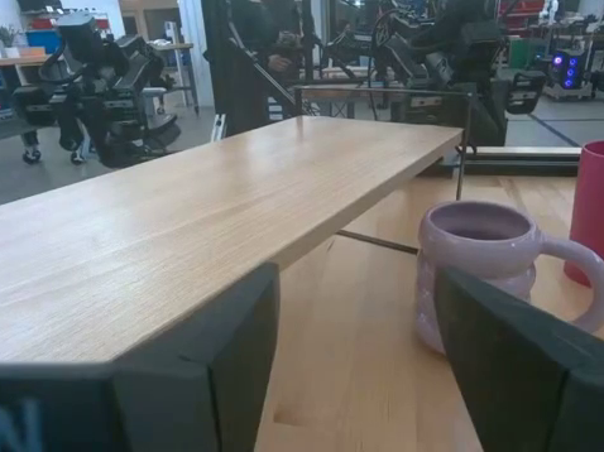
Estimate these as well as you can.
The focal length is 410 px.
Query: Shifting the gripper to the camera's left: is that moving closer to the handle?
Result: no
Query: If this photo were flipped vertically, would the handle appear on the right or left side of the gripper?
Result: right
